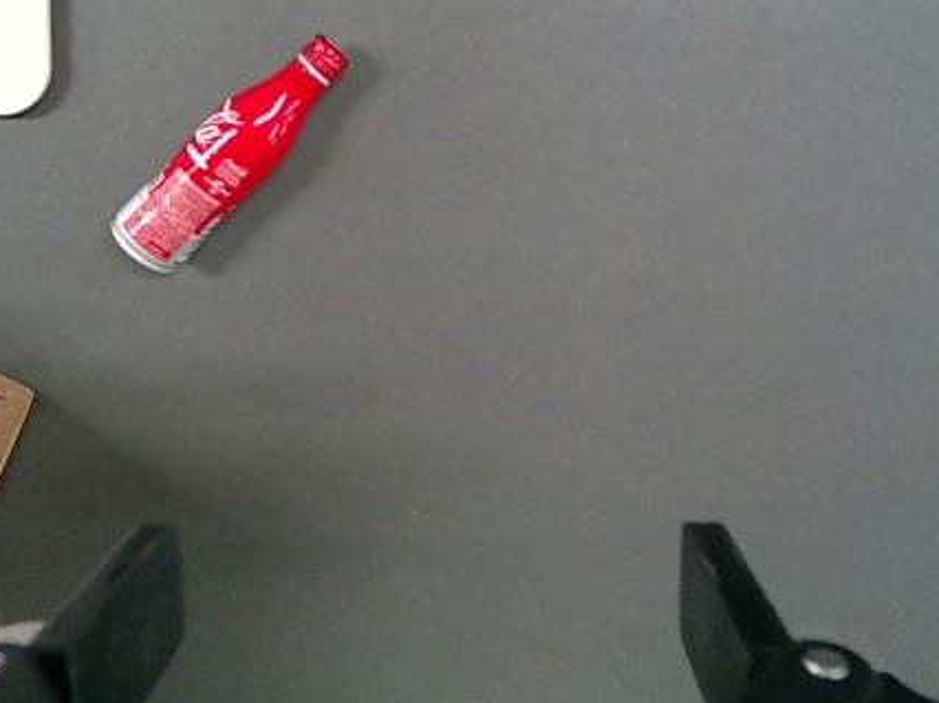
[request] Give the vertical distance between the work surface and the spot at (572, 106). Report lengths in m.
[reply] 0.000 m.
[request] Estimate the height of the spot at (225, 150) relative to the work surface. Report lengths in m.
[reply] 0.050 m.
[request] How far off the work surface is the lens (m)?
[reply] 0.587 m.
